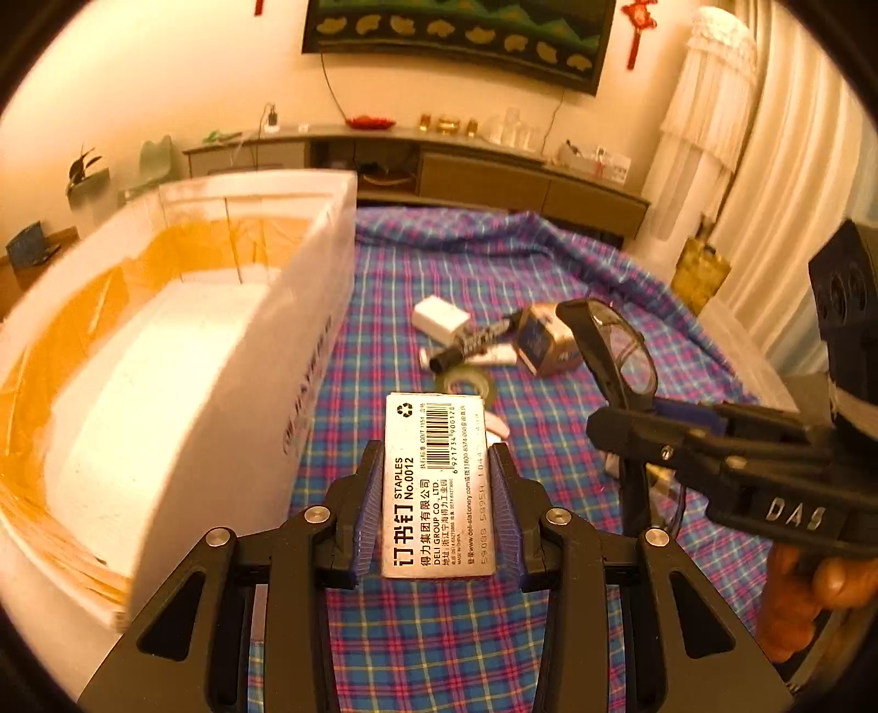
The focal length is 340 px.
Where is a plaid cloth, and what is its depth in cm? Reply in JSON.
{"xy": [425, 644], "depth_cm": 13.0}
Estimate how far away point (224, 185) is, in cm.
23.4
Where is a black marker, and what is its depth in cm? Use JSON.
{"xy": [480, 340], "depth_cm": 27.0}
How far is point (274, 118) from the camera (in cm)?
112.8
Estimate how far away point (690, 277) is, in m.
0.389
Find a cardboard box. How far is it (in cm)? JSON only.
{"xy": [547, 347], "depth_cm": 26.0}
